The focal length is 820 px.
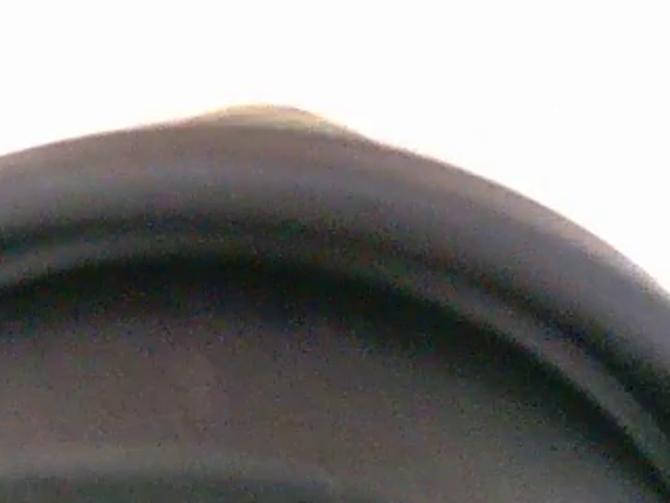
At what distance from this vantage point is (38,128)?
0.484 feet

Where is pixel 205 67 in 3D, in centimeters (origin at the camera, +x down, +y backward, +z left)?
(-3.2, -14.6, 2.3)

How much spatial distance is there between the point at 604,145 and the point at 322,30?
0.053 metres

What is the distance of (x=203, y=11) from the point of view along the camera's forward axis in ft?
0.469

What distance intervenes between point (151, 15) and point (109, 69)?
1.2cm

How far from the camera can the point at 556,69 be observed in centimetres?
15.0

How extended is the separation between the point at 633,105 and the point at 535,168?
1.9cm

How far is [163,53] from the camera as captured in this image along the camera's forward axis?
14.5cm

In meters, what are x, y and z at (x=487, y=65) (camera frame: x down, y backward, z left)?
(-0.031, -0.149, -0.025)

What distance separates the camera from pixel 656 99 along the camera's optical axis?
0.152 meters

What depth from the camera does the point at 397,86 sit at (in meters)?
0.149

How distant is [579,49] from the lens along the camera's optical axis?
0.149 metres

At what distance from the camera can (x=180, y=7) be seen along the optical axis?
0.142 meters

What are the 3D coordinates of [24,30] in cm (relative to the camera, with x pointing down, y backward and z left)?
(-4.0, -14.2, 5.5)

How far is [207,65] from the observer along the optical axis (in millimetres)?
146
